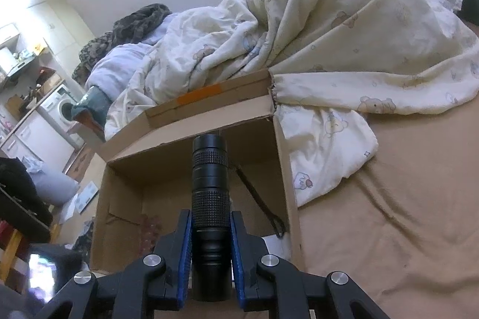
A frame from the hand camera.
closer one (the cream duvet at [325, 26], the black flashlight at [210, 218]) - The black flashlight.
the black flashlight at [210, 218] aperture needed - 2.0 cm.
